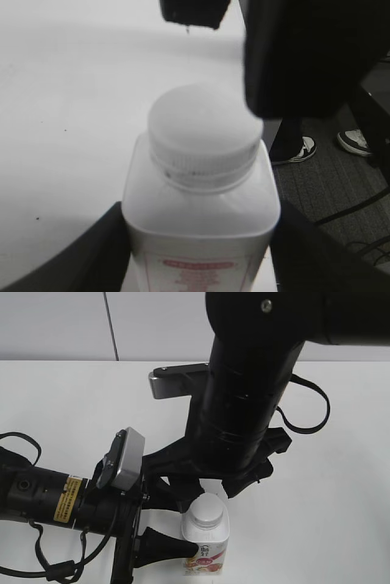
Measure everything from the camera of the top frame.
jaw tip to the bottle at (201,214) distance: 2.4 centimeters
